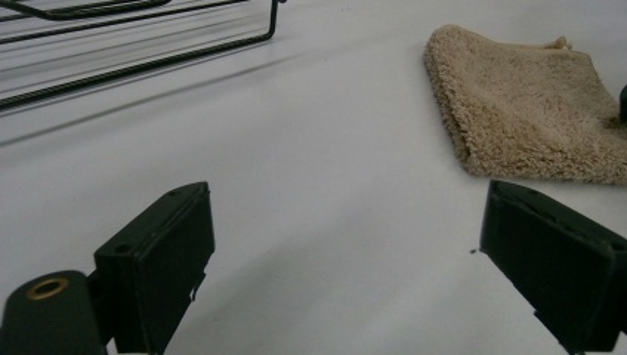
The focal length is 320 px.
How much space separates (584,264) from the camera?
6.5 cm

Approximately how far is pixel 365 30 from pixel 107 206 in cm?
22.4

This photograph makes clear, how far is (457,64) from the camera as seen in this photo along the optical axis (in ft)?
0.73

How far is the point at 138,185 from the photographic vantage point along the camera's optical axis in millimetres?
150

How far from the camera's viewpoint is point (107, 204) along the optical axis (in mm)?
142

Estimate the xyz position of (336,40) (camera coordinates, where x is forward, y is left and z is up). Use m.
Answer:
(0.247, -0.017, 0.106)

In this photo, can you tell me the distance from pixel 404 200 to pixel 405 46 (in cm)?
15.0

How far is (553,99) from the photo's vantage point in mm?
220

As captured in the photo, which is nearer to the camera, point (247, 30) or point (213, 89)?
point (213, 89)

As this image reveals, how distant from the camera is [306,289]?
0.13m

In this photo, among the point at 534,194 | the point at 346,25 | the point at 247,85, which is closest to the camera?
the point at 534,194

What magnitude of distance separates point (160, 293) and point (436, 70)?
0.22 metres

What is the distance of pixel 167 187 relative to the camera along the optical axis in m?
0.15

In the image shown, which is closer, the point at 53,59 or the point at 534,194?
the point at 534,194

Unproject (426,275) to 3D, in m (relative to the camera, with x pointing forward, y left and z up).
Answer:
(0.143, -0.050, -0.044)

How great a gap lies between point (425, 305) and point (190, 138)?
141 mm

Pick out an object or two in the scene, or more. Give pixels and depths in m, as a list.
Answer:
- towel [533,111]: 0.207 m

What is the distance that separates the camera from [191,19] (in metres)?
0.24
